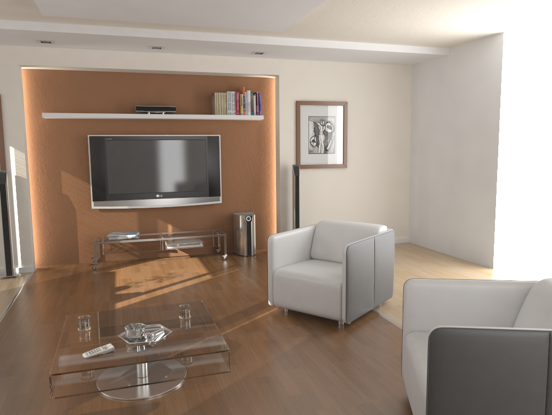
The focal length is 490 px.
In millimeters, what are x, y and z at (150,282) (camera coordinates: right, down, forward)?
(-1308, 784, 5081)

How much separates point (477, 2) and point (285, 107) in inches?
108

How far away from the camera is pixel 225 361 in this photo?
2745 millimetres

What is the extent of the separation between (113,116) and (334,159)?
2.88 m

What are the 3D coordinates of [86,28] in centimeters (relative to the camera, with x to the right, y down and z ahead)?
(-185, -175, 476)

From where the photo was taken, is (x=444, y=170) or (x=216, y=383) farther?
(x=444, y=170)

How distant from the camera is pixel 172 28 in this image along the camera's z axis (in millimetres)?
4917

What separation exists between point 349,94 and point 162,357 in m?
4.89

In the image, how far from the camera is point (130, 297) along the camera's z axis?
4598mm

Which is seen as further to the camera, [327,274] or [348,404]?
[327,274]

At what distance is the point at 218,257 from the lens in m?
6.23

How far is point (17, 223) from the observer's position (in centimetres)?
549

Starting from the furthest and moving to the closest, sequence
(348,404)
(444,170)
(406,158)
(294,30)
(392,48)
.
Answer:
(406,158)
(444,170)
(392,48)
(294,30)
(348,404)

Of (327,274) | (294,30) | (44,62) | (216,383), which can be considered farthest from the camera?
(44,62)

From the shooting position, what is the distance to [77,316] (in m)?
3.19

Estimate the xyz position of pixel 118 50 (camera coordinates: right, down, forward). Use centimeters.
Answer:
(-181, -180, 558)

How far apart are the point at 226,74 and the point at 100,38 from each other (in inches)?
65.2

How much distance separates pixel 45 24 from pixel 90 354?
11.5ft

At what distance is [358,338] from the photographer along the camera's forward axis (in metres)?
3.54

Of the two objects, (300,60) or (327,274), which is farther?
(300,60)

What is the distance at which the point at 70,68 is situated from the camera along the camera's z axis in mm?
5622

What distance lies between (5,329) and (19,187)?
217 centimetres

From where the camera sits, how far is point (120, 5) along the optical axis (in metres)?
3.85
